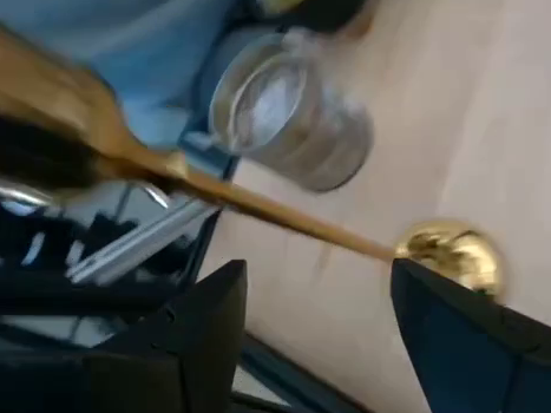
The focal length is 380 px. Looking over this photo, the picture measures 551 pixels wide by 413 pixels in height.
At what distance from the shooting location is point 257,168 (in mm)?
348

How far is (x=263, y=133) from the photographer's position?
0.229 m

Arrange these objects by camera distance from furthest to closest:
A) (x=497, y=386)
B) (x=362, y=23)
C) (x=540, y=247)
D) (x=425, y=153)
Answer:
(x=362, y=23) > (x=425, y=153) > (x=540, y=247) > (x=497, y=386)

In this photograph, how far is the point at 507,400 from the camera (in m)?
0.059

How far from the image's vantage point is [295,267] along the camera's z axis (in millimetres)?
295

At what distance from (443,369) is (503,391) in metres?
0.019

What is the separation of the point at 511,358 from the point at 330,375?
0.710ft

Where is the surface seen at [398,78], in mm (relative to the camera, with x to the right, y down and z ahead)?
(89, -93, 277)

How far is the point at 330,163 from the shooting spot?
252 mm

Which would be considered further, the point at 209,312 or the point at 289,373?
the point at 289,373

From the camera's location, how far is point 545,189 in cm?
20.2

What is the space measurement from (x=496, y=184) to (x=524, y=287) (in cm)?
5.9

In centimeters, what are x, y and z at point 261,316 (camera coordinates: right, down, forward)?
(-1.1, 8.8, 30.4)

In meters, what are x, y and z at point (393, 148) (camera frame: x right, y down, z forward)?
(0.082, -0.041, 0.265)

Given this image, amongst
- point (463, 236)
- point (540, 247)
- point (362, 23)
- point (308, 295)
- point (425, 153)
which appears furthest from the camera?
point (362, 23)

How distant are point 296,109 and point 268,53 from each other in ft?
0.168

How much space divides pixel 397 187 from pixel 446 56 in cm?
9.5

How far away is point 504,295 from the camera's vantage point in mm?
202

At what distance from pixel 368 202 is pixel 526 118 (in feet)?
0.347

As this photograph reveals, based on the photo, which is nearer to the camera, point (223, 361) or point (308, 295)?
point (223, 361)

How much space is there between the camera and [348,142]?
9.95 inches

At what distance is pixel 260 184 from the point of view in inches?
13.42

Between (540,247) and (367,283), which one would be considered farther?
(367,283)
